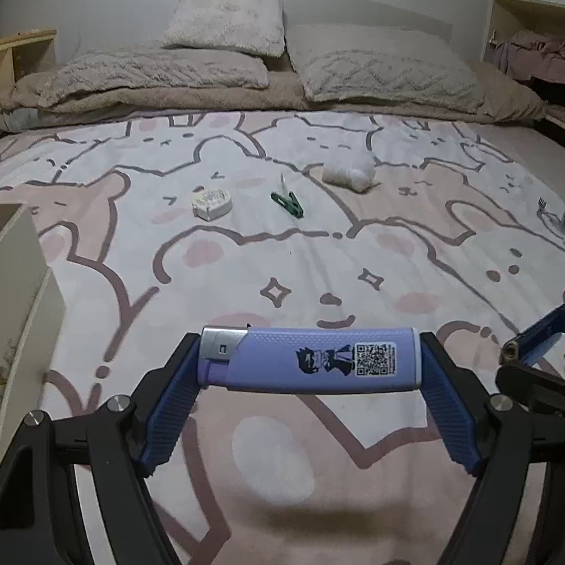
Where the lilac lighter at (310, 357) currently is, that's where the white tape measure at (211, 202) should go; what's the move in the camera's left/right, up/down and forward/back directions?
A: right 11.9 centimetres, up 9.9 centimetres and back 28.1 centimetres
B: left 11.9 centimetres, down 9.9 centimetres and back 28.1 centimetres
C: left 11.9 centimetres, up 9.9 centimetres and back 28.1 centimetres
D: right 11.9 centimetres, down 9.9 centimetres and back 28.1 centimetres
D: right 11.9 centimetres, down 9.9 centimetres and back 28.1 centimetres
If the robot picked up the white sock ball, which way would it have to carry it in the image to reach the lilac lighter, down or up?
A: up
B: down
B: down
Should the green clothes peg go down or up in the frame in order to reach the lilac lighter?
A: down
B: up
A: down
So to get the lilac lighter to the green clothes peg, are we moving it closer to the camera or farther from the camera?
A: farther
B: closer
A: farther
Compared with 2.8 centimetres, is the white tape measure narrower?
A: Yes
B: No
B: No
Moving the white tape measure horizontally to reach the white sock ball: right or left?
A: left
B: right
B: right
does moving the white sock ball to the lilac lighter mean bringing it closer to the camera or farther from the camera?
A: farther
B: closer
B: closer
